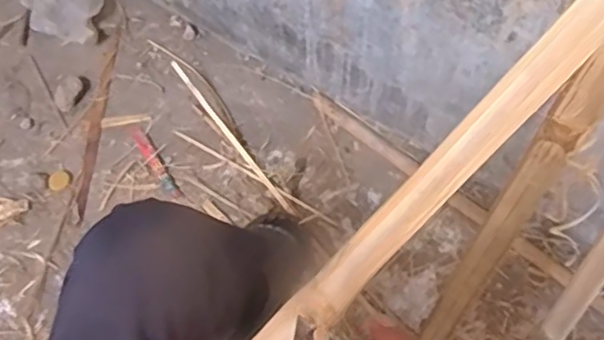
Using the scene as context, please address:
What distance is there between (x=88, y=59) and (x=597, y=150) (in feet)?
3.053

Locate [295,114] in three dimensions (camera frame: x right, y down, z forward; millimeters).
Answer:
(-12, -105, 1166)

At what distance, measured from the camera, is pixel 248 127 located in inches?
45.74

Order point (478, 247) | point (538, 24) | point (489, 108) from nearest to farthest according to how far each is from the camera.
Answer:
point (489, 108) < point (478, 247) < point (538, 24)

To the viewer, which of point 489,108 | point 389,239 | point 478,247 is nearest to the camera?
point 489,108

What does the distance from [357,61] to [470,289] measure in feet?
1.670

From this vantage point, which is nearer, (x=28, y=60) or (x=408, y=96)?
(x=408, y=96)

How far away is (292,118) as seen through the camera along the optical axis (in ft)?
3.804

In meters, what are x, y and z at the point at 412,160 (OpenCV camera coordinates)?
(0.198, -0.018, 1.113)

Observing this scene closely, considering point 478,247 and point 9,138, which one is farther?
point 9,138

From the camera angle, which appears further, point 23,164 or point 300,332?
point 23,164

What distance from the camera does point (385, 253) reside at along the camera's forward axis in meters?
0.260

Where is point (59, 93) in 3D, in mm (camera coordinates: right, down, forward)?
(-473, -150, 1209)

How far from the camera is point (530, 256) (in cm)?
101.5

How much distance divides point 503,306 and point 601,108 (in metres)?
0.596

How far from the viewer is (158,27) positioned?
1274mm

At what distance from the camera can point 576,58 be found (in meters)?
0.219

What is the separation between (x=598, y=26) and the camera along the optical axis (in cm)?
21.4

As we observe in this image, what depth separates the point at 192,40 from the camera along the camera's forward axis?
1257 millimetres

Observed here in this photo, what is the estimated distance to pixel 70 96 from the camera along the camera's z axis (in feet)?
3.940

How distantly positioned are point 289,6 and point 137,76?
361mm

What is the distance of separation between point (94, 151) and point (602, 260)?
34.54 inches

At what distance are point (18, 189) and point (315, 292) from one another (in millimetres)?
988
